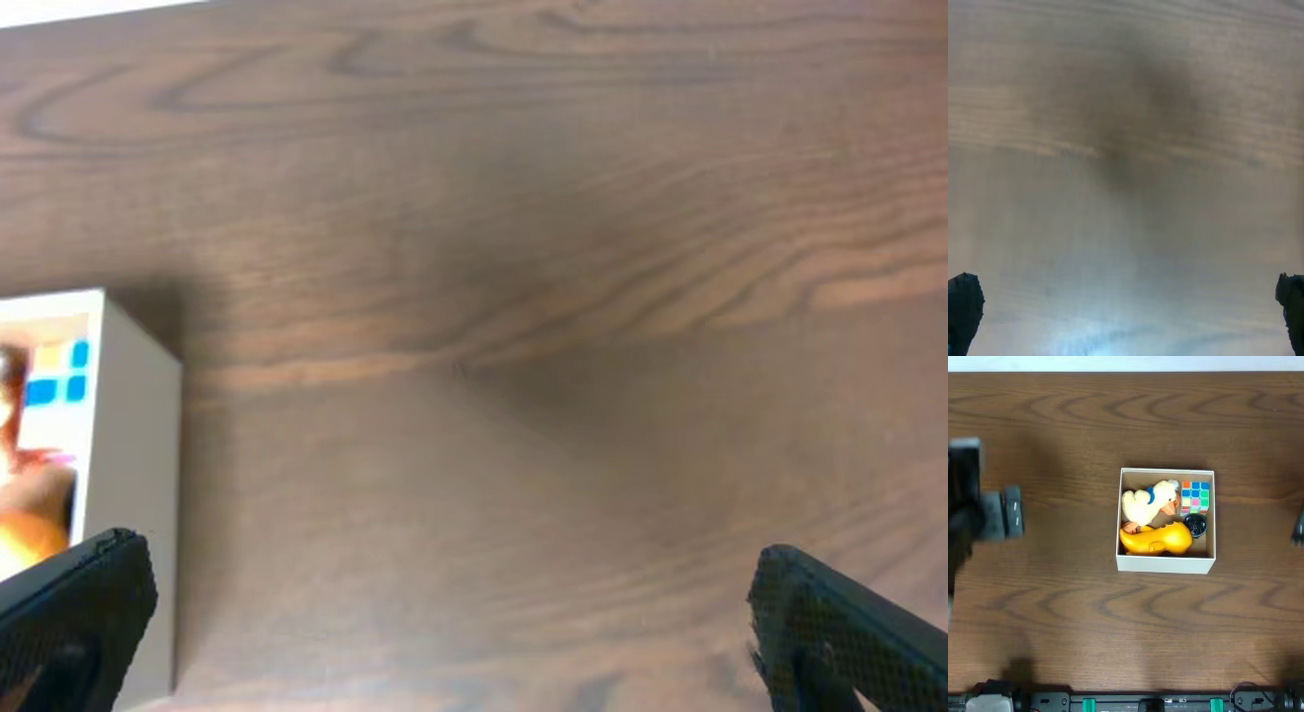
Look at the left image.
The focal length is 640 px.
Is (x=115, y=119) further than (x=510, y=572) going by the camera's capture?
Yes

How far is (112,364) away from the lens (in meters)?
0.299

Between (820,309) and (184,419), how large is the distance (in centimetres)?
40.1

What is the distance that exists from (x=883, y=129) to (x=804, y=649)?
0.502m

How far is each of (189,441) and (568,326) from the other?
241 mm

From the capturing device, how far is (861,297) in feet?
1.370

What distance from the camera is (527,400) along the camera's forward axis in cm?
38.7

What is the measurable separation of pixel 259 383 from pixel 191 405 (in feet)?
0.142

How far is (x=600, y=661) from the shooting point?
1.097 ft

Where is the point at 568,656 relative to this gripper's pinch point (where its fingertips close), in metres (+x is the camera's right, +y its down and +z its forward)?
(0.053, 0.121, 0.240)

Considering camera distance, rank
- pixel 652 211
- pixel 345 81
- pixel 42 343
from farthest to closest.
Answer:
pixel 345 81 > pixel 652 211 > pixel 42 343

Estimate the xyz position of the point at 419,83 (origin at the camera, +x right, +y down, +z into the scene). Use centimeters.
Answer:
(-4.1, -20.4, 47.7)

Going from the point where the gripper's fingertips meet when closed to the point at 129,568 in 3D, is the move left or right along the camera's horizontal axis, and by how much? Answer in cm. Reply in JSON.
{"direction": "left", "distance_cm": 4.5}

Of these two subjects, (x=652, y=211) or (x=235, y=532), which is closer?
(x=235, y=532)

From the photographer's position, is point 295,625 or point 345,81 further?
point 345,81

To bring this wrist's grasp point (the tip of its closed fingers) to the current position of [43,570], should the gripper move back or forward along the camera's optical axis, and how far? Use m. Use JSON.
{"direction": "back", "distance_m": 0.018}

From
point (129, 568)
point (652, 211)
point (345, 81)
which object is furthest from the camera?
point (345, 81)

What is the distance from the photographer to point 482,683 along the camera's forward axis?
0.329 meters

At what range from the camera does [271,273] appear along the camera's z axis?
0.416 meters

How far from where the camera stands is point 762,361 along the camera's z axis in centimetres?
40.0

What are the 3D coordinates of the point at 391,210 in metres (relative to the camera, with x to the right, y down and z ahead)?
(-0.056, -0.099, 0.436)

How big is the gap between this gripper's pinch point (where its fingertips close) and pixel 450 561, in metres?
0.268

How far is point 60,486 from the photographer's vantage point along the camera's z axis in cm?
34.6

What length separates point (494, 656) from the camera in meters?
0.334

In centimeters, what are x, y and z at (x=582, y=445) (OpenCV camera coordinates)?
(6.2, 5.2, 37.8)

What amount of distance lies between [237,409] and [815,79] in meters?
0.475

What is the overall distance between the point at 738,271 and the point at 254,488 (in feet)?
1.085
